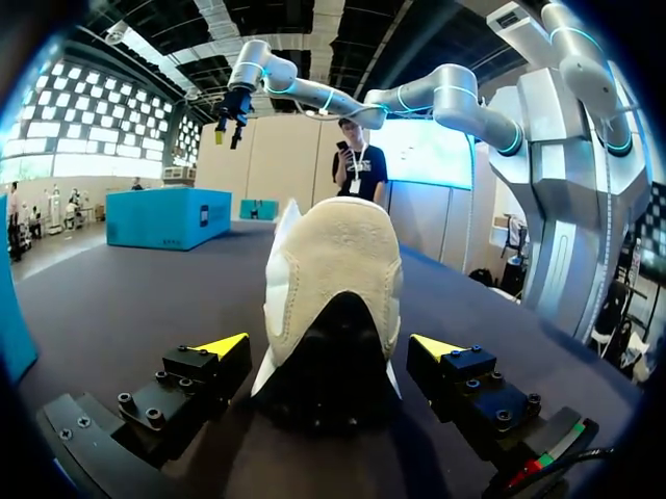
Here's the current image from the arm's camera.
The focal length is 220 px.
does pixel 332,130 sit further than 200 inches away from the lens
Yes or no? no
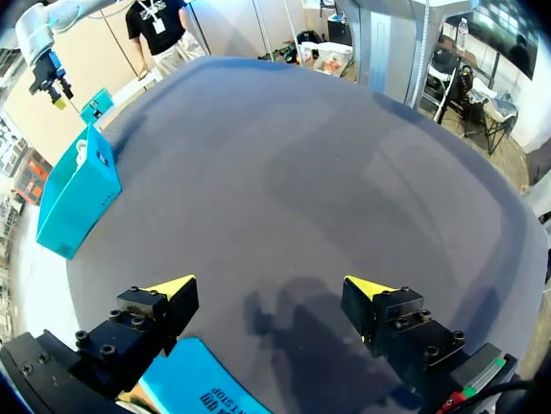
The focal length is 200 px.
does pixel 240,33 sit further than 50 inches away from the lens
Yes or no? yes
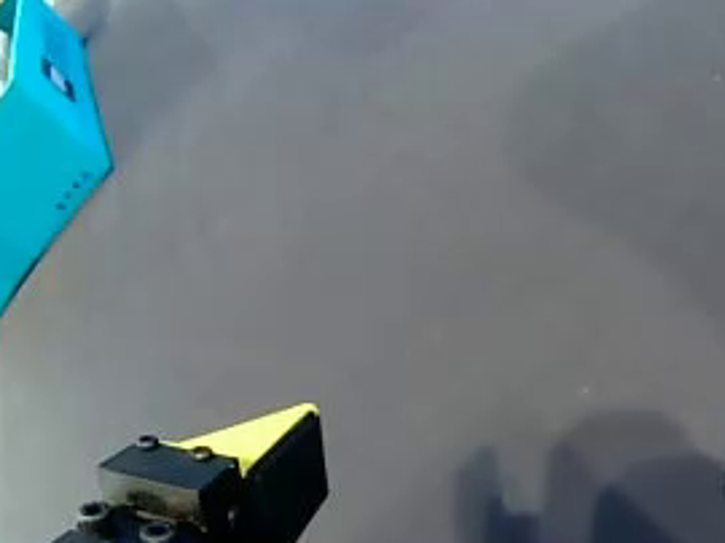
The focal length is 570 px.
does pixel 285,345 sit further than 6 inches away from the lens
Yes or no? yes
